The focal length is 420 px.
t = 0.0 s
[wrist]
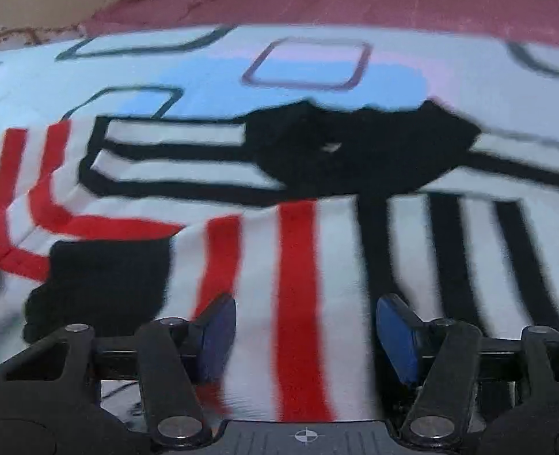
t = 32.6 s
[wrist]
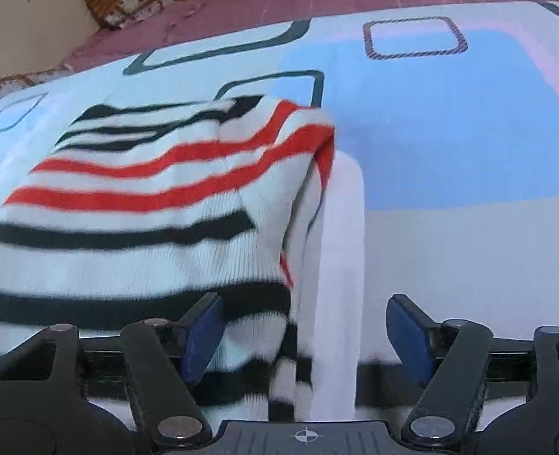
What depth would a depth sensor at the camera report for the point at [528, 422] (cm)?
5.3 cm
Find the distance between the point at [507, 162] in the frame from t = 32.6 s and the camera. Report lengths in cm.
23.9 cm
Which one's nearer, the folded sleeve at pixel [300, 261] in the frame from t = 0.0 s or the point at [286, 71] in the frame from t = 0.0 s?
the folded sleeve at pixel [300, 261] in the frame from t = 0.0 s
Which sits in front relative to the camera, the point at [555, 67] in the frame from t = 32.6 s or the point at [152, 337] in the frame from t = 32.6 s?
the point at [152, 337] in the frame from t = 32.6 s
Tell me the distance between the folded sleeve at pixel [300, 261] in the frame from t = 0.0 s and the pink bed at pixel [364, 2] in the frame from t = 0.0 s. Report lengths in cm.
130.0 cm
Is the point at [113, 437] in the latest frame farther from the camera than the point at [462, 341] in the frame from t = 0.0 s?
no
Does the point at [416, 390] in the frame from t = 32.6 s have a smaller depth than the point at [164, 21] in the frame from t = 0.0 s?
yes
